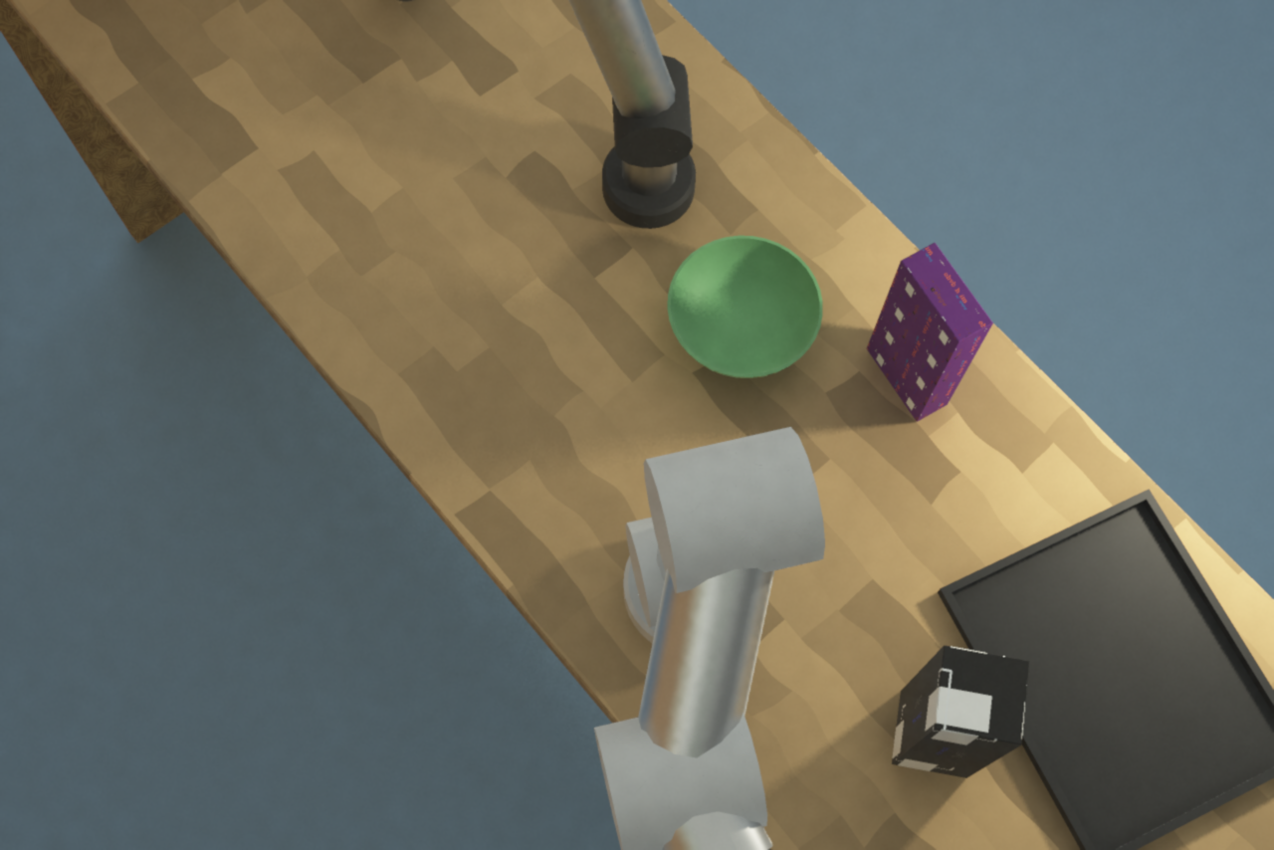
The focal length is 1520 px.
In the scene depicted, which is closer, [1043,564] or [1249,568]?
[1043,564]

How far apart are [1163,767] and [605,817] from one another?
0.90m

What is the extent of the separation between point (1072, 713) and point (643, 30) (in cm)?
70.5

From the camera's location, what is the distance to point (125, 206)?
2.24m

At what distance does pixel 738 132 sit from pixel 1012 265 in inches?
35.91

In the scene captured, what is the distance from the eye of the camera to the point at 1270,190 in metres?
2.39

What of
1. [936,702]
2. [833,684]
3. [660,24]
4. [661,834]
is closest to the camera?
[661,834]

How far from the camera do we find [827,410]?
1.46 metres

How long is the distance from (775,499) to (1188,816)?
59.7 centimetres

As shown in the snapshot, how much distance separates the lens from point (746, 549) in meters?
0.97

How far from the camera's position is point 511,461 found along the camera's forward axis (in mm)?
1436

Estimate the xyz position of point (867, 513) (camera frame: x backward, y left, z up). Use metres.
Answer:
(-1.422, -0.215, -0.082)

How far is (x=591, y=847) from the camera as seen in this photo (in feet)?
6.66

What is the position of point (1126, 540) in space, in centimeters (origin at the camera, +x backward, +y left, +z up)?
(-141.3, -45.4, -10.8)

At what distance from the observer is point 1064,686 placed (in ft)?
4.48

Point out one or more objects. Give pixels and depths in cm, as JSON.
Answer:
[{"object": "bowl", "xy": [744, 307], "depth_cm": 149.0}]

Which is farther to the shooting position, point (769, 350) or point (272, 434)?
point (272, 434)

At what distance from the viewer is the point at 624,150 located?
1.39 metres
